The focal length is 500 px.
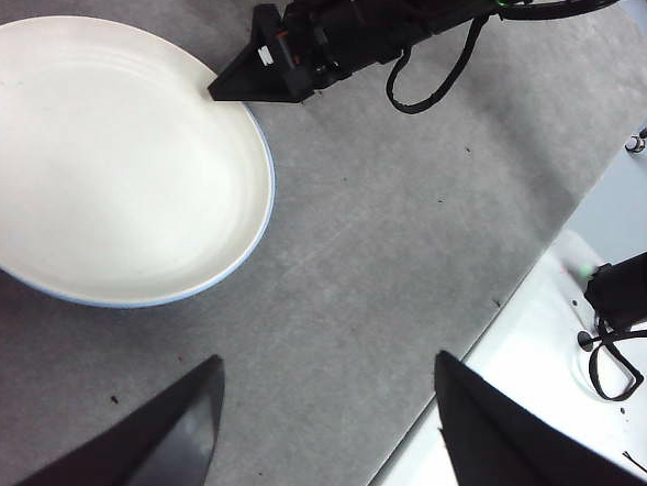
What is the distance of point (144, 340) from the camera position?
12.28 inches

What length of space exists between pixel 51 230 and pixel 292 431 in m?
0.193

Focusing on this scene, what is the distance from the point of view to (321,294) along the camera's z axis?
377mm

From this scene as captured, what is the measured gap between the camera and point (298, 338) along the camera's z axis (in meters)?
0.356

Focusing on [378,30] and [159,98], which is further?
[159,98]

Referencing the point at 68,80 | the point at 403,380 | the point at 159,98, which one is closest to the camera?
the point at 68,80

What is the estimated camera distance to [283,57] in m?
0.330

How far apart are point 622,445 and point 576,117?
0.380 meters

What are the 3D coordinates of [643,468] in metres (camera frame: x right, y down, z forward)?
(0.292, 0.207, 0.450)

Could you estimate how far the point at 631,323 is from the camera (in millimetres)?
475

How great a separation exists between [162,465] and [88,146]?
27.7 cm

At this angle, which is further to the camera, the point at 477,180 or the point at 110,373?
the point at 477,180

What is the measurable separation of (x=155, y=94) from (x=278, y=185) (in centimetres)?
10.9

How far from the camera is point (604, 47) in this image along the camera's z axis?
2.337ft

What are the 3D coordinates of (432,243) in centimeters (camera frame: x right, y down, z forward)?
(9.7, 0.1, 44.2)

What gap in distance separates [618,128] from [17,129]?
0.671 metres

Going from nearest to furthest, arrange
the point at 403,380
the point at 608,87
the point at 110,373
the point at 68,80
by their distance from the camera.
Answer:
the point at 110,373 < the point at 68,80 < the point at 403,380 < the point at 608,87

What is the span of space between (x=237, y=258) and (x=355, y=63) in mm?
154

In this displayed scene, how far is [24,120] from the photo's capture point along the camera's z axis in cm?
30.1

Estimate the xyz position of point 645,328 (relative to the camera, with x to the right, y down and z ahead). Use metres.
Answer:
(0.337, 0.089, 0.519)

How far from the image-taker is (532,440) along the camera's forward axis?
80 mm

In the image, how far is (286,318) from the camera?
0.357 metres

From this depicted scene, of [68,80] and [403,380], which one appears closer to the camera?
[68,80]
